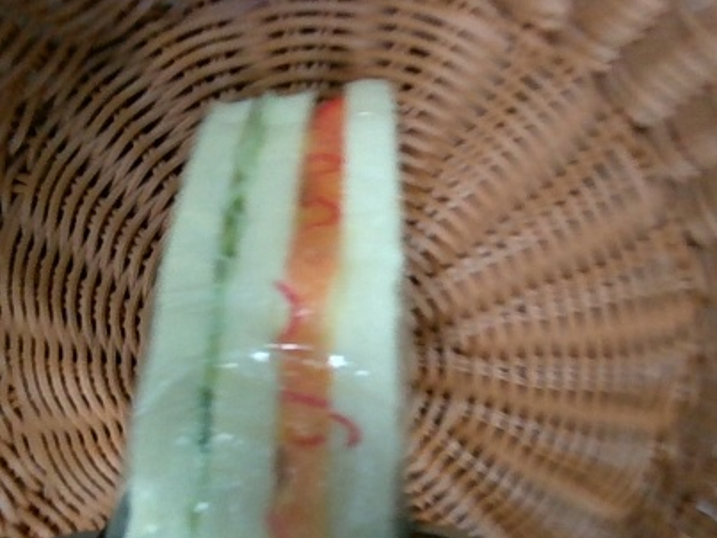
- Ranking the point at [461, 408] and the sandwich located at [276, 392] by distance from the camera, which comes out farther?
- The point at [461, 408]
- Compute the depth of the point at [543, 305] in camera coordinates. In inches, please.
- 7.9 in
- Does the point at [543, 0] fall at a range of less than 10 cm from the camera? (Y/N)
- N
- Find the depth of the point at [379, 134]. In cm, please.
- 16.0 cm
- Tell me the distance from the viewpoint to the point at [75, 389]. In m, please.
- 0.216 m
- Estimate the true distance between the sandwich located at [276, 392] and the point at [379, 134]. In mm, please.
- 66 mm
